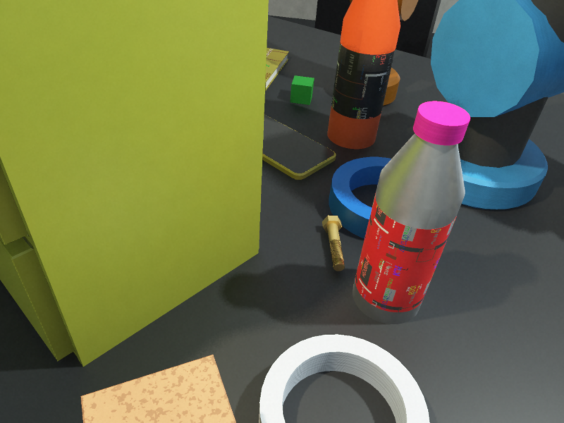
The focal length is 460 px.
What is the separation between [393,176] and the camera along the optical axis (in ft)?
0.96

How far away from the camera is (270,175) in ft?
1.64

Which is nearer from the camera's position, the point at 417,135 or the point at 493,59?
the point at 417,135

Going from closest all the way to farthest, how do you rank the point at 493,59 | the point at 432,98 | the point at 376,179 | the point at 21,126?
the point at 21,126, the point at 493,59, the point at 376,179, the point at 432,98

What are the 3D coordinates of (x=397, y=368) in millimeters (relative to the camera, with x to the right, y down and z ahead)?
(76, 103, 303)

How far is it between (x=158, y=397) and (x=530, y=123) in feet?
1.37

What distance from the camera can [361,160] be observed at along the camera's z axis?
49.1 cm

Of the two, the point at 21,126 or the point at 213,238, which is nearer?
the point at 21,126

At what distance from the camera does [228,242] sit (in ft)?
1.21

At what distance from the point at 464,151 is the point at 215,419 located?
14.96 inches

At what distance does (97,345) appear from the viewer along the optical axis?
0.32 meters

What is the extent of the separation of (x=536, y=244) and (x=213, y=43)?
0.36 meters

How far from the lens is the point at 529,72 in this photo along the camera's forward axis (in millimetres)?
377

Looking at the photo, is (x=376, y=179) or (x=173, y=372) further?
(x=376, y=179)

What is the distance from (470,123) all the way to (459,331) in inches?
8.41

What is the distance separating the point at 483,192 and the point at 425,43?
1.43 meters

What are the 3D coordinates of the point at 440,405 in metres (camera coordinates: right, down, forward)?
(0.107, 0.131, 0.311)

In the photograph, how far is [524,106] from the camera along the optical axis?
0.43 m

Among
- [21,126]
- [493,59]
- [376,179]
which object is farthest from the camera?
[376,179]

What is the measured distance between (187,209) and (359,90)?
0.904 ft

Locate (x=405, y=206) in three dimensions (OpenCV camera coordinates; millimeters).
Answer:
(77, -3, 289)

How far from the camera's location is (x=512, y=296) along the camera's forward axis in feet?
1.28

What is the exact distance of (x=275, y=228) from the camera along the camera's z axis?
0.44 meters
